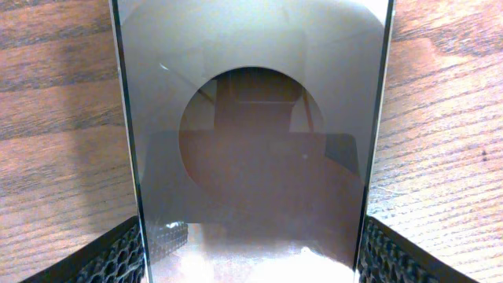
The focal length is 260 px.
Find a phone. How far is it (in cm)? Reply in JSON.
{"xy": [252, 75], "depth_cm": 8.2}
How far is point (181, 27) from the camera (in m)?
0.076
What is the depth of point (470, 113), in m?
0.089
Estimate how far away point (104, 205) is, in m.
0.094
